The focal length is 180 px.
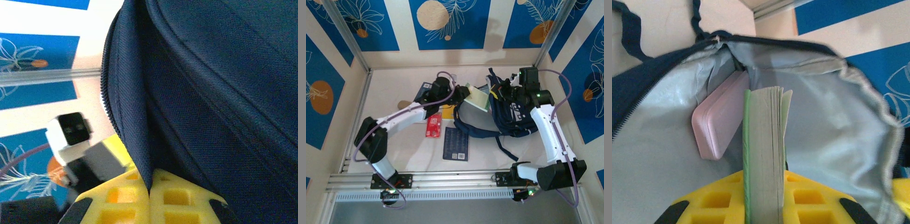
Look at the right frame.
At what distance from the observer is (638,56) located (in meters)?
0.263

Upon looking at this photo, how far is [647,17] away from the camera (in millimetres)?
290

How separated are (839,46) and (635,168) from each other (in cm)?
58.9

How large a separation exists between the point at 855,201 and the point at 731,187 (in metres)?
0.045

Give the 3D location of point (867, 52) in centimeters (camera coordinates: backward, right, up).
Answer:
(-52.8, 31.0, 16.8)

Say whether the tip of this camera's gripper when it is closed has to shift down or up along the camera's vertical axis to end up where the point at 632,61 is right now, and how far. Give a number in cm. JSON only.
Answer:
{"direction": "up", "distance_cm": 10.5}

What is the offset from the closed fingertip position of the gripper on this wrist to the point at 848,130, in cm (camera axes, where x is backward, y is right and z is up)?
(-7.1, 7.7, 1.7)

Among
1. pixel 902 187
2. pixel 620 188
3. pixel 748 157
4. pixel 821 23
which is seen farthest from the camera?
pixel 821 23

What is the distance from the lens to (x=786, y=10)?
2.085 ft

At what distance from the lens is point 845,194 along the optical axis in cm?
6.6

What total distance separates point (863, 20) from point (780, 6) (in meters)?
0.270

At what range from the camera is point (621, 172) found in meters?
0.228

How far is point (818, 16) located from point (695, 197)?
657 millimetres

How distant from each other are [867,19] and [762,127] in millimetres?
616

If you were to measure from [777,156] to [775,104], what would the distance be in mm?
18

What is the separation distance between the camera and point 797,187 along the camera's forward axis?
7.2 centimetres

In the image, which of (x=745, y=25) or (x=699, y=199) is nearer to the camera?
(x=699, y=199)

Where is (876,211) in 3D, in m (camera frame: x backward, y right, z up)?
(-0.145, 0.092, -0.081)

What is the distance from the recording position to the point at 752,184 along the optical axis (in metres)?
0.062

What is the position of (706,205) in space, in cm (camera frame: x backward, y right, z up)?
(-6.5, -2.0, -3.4)

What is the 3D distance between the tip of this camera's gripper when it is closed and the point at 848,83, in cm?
10.3

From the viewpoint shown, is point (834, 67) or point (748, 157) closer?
point (748, 157)

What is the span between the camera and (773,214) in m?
0.060

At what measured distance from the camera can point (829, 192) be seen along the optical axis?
0.221ft

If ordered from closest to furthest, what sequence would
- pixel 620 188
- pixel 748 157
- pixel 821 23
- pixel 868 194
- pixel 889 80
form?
pixel 748 157
pixel 868 194
pixel 620 188
pixel 889 80
pixel 821 23

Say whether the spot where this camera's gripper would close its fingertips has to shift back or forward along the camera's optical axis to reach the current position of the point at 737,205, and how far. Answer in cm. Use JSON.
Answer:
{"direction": "back", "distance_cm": 3.3}

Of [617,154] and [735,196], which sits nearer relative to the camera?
[735,196]
